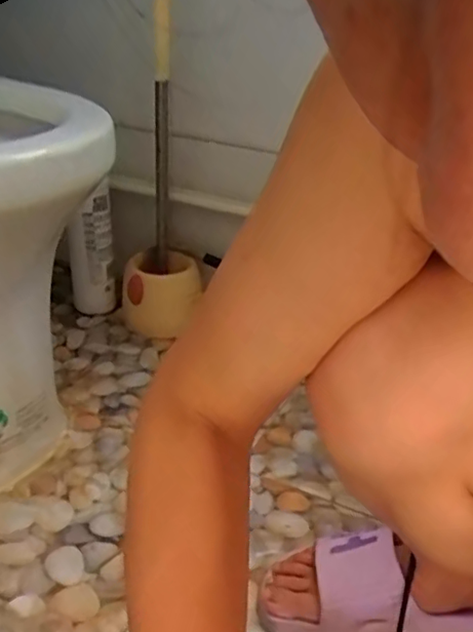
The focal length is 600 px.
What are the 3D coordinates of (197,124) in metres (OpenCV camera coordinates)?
(-0.059, -0.290, 0.945)

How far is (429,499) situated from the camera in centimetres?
28.7

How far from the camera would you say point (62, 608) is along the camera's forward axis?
557 mm

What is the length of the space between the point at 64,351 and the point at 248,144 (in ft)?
1.526

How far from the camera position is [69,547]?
2.077 feet

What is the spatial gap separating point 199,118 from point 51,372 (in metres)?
0.442

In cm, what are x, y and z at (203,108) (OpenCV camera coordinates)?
(-4.9, -31.0, 93.2)

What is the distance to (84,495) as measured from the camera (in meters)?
0.703

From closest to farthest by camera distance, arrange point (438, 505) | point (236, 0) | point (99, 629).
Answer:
1. point (438, 505)
2. point (99, 629)
3. point (236, 0)

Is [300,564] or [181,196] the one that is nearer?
[300,564]

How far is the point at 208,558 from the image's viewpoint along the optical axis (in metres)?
0.286

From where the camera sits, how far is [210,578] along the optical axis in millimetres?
283

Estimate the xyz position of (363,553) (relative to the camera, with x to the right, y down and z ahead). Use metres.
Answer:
(0.123, 0.229, 0.560)

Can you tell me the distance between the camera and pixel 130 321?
3.418ft

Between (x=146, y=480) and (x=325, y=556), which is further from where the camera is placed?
(x=325, y=556)

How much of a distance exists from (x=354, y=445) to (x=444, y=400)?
0.164ft

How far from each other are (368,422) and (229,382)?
0.073m

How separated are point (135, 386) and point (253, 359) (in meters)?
0.657

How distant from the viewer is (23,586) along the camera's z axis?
577 mm

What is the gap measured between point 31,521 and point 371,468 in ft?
1.662

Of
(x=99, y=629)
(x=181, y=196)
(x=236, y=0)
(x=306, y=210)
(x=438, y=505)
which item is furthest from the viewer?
(x=181, y=196)

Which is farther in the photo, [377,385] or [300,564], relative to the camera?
[300,564]

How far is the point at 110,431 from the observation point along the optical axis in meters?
0.805
